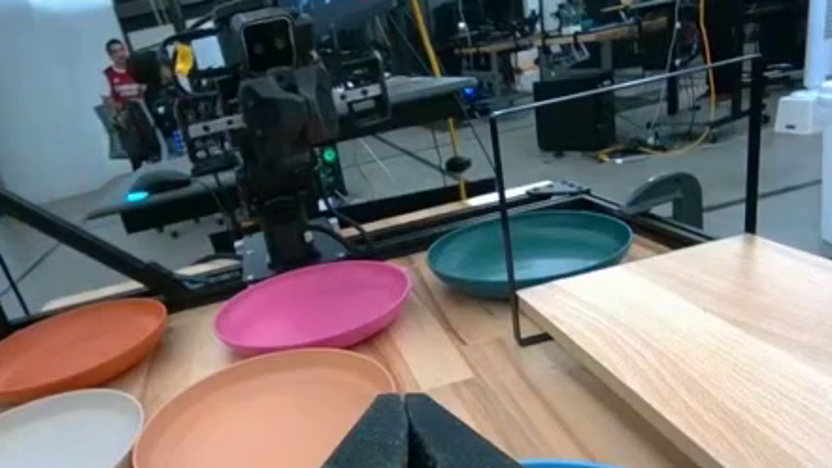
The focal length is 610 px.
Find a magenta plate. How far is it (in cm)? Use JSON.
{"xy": [327, 304], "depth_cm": 61.8}
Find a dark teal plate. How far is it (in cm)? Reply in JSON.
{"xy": [570, 242], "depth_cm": 62.0}
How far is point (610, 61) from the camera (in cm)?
381.6
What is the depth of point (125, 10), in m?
4.178
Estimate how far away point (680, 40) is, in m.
3.607
